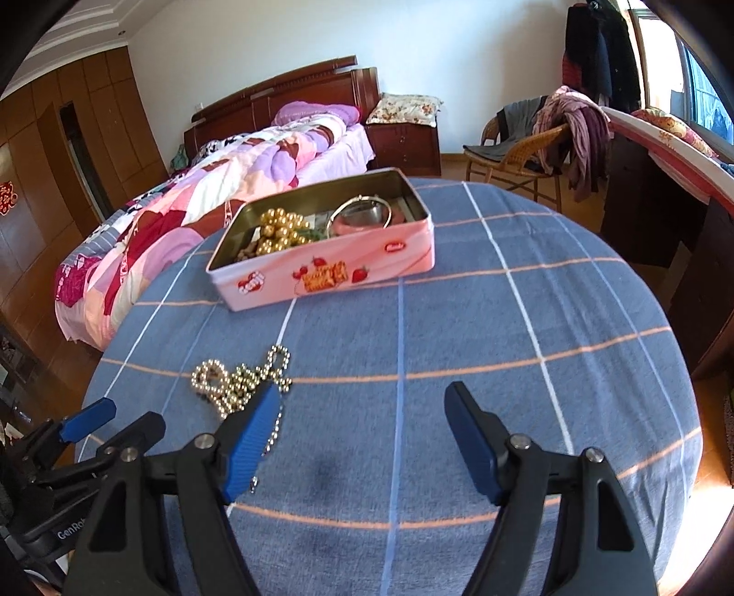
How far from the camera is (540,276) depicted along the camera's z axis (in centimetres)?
19.1

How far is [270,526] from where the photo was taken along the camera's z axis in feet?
0.358

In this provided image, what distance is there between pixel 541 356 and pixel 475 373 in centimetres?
4.6

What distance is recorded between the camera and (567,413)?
0.380 feet

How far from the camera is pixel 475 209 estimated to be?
279 mm

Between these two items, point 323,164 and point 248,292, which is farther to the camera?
point 323,164

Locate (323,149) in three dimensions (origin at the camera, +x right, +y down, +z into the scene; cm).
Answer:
(-17.5, -82.4, 123.9)

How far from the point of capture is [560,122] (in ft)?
2.022

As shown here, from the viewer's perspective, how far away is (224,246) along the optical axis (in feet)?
0.839

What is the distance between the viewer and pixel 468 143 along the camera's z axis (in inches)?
75.90

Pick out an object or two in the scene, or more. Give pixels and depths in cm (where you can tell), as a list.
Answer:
- pink biscuit tin [367, 271]: 22.4 cm
- desk [642, 193]
- silver bangle [362, 213]

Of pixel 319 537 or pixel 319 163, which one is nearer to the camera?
pixel 319 537

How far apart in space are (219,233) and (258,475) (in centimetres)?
33.7

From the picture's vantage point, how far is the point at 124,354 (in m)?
0.221

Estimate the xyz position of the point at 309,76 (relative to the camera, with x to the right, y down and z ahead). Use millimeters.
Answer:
(-394, -1909, 1644)

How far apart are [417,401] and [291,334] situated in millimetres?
106

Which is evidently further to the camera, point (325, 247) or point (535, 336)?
point (325, 247)

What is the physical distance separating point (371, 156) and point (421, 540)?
2.140 metres
